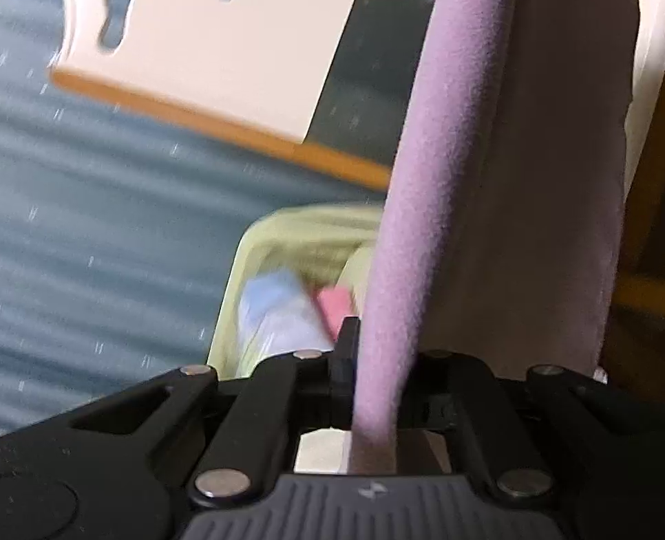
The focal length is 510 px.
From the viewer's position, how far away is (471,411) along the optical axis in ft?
0.27

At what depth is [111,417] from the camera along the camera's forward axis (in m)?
0.08

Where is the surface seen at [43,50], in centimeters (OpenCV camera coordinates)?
(-53.7, -37.9, 76.1)

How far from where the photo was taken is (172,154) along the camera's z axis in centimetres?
87.9

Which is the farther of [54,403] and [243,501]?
[54,403]

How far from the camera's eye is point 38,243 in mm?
883

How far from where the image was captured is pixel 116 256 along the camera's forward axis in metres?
0.94

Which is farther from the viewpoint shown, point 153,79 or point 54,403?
point 54,403

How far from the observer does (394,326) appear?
0.10 m

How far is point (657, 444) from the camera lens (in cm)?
6.2

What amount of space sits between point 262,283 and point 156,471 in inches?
29.83

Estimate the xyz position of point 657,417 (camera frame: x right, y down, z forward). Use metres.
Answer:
(0.053, 0.026, 0.070)

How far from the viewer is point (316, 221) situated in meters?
0.83

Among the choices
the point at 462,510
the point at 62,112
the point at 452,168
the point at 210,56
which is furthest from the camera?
the point at 62,112

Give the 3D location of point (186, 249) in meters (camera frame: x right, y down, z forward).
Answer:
(-0.283, -0.036, 0.970)

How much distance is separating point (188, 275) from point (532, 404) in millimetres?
962

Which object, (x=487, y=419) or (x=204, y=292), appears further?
(x=204, y=292)

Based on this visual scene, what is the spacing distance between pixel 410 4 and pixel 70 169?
706mm

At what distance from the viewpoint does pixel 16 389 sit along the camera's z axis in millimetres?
943

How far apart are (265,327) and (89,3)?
0.50m

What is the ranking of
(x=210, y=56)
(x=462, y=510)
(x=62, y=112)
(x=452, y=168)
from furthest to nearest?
(x=62, y=112) > (x=210, y=56) > (x=452, y=168) > (x=462, y=510)

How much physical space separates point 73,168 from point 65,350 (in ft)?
1.22

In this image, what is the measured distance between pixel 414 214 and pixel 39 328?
3.426ft
